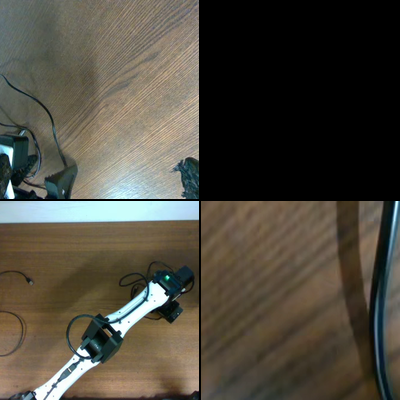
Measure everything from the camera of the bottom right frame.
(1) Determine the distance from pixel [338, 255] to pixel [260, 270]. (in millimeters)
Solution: Close to 18 millimeters.
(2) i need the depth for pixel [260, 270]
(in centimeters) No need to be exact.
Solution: Estimated at 9 centimeters.
